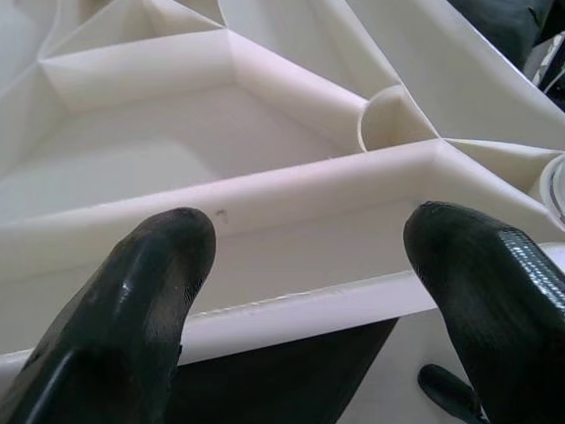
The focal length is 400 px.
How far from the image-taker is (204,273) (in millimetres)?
99

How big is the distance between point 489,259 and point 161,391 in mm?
62

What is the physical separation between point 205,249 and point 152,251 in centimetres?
2.4

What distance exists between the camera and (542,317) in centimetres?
5.8

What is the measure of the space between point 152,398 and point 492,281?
6.0cm

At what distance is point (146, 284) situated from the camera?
0.066m

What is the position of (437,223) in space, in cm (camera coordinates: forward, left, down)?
(8.8, -3.4, 0.3)

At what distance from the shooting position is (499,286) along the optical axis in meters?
0.066

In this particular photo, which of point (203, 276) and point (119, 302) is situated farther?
point (203, 276)

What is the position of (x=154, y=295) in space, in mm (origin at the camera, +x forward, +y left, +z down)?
(66, 21, 14)

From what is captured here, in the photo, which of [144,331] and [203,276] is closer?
[144,331]

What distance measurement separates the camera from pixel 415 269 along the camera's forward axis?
10.0 cm

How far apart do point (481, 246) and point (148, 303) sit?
2.30 inches

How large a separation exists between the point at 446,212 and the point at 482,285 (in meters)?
0.023

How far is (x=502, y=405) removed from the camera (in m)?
0.067

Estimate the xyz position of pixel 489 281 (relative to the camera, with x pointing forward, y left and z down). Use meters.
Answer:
(0.068, -0.035, 0.012)

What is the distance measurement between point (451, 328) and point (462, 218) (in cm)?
2.3

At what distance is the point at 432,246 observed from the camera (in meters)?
0.088

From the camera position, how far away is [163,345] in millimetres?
70

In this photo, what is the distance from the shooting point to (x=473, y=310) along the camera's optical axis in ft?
0.237
